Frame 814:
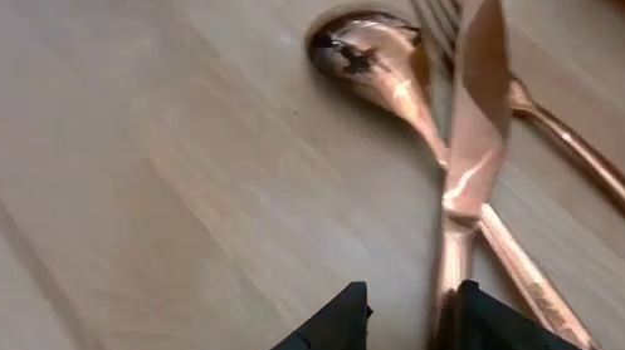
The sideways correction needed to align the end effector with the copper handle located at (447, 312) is 1.2 centimeters to the right.
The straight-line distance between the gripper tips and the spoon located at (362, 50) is 9.2 centimeters.
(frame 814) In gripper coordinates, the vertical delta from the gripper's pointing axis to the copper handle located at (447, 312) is 1.3 centimeters down.
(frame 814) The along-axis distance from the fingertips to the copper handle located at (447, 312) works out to 1.1 centimeters.
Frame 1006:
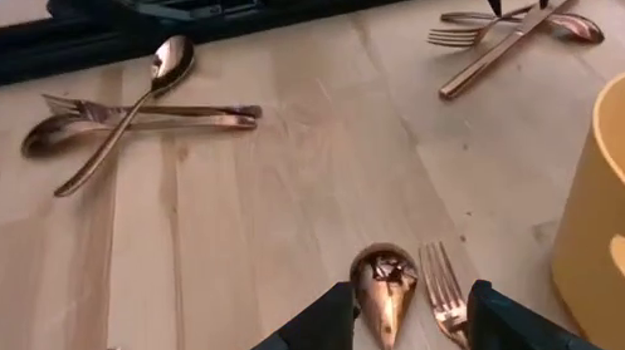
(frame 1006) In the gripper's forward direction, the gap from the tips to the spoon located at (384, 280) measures 13.4 centimeters.
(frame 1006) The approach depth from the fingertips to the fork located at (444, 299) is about 12.6 centimeters.
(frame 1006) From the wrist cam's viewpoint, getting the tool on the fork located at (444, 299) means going down.
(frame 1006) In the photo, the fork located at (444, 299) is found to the right of the gripper.
